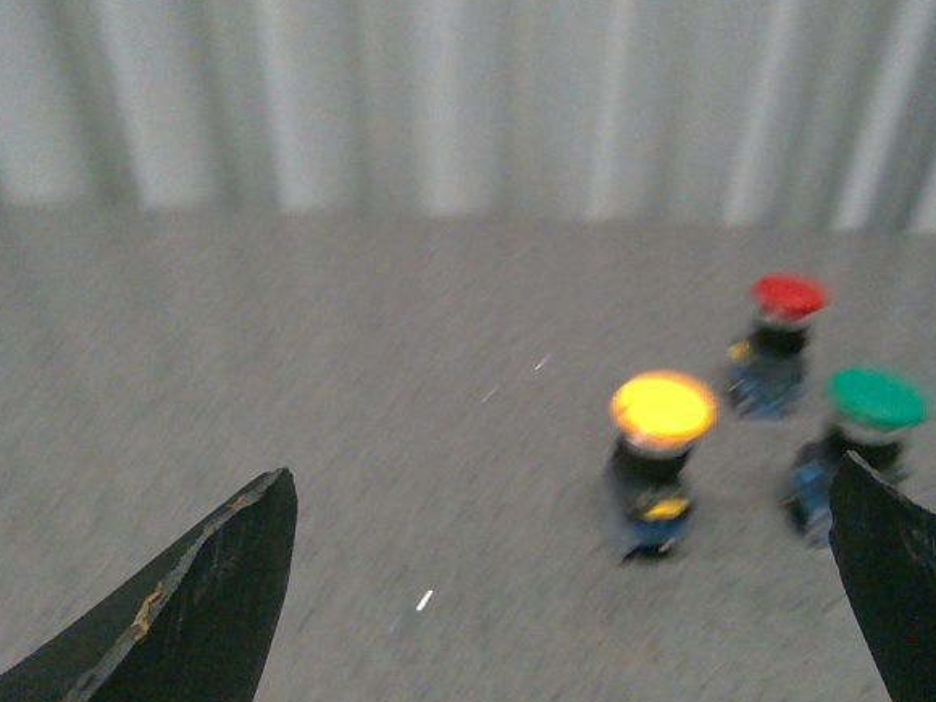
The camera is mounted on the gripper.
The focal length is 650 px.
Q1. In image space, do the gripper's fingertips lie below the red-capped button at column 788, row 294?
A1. yes

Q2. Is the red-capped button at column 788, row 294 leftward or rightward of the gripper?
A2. right

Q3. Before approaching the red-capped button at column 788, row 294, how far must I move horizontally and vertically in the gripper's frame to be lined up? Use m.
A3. right: 0.148 meters and down: 0.075 meters

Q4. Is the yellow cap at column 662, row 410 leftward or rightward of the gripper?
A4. right

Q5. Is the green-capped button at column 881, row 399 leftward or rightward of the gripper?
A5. right

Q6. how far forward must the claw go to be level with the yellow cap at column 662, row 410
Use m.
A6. approx. 0.128 meters

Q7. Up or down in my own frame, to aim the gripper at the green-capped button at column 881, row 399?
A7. down

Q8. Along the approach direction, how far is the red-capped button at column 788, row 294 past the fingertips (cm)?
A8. approx. 23.0 centimeters

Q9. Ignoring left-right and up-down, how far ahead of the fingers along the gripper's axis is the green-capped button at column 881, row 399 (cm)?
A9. approx. 13.8 centimeters

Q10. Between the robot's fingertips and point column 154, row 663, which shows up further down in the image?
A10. point column 154, row 663

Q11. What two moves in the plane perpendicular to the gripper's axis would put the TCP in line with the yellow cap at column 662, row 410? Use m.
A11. right: 0.058 meters and down: 0.077 meters

